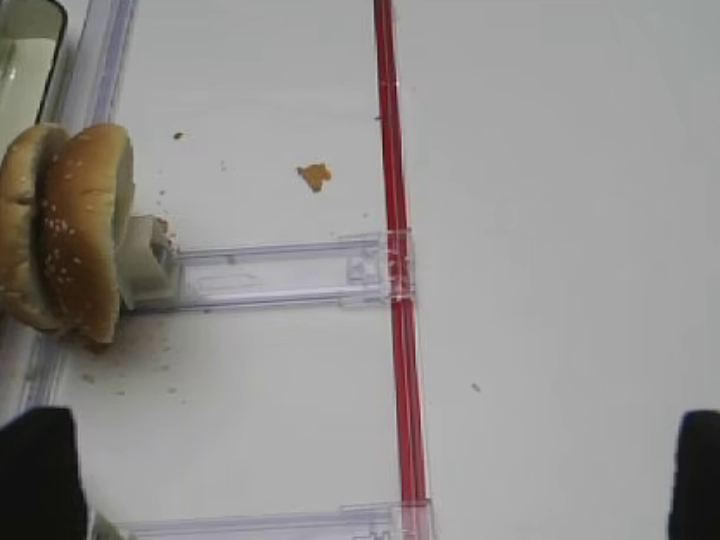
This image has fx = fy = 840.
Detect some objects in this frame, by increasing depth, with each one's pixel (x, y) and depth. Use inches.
- sesame burger bun: [89, 191]; 12.7 in
- clear plastic rail: [360, 269]; 16.1 in
- bread crumb: [315, 175]; 17.5 in

